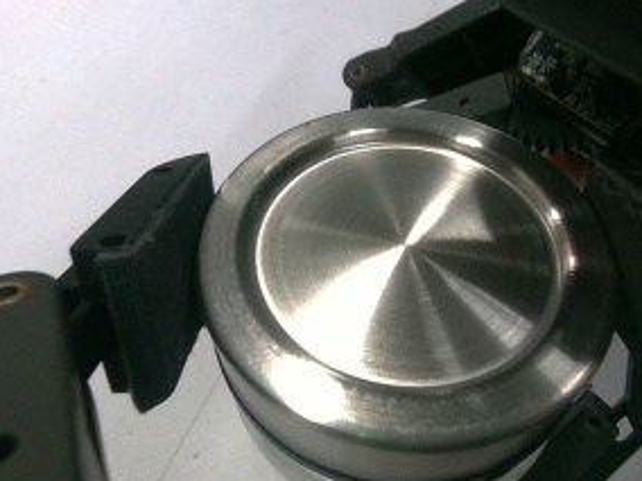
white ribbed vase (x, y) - not in the image
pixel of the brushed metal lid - 408,260
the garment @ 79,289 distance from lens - no garment in view
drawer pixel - no drawer in view
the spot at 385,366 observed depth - 71 mm
